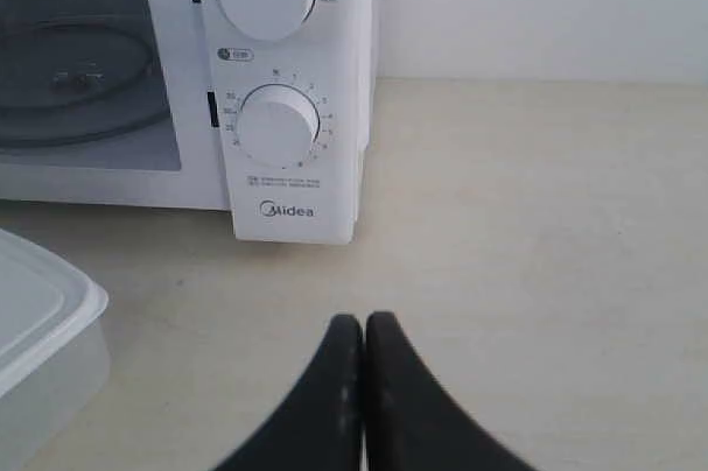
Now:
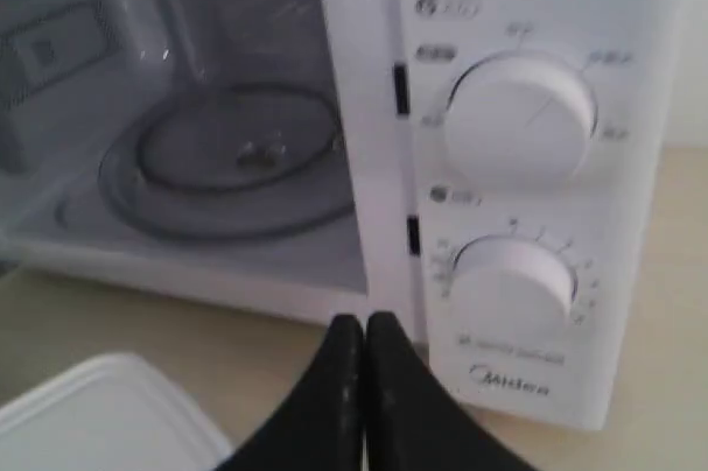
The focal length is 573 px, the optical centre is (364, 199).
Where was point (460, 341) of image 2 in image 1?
[250, 182]
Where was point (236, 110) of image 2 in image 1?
[47, 46]
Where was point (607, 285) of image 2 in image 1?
[340, 117]
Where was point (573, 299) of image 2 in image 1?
[318, 129]
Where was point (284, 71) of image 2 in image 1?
[96, 12]
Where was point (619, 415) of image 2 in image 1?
[372, 243]
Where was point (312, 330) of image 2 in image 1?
[132, 215]
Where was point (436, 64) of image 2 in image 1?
out of view
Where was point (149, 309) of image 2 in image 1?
out of view
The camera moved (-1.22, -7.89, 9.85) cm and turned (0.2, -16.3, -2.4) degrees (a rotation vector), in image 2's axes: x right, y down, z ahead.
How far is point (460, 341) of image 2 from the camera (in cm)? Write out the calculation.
Match in image 1: (250, 182)
Lens distortion: small
With the camera's turn undone = (250, 182) rotated by (-0.2, 16.3, 2.4) degrees = (415, 183)
Disparity in y = 183 - 341 = -158 px
Pixels from centre = 183 - 199 = -16 px
Depth = (focal length × move down - pixels from centre × move ahead) / disparity = (573 × (-7.89) - (-16) × 9.85) / (-158) = (-4520.97 - (-157.6)) / (-158) = -4363.37 / (-158) = 27.6 cm
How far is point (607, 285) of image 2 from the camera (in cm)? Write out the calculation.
Match in image 1: (340, 117)
Lens distortion: small
With the camera's turn undone = (340, 117) rotated by (-0.2, 16.3, 2.4) degrees = (509, 119)
Disparity in y = 119 - 285 = -166 px
Pixels from centre = 119 - 199 = -80 px
Depth = (focal length × move down - pixels from centre × move ahead) / disparity = (573 × (-7.89) - (-80) × 9.85) / (-166) = (-4520.97 - (-788)) / (-166) = -3732.97 / (-166) = 22.5 cm
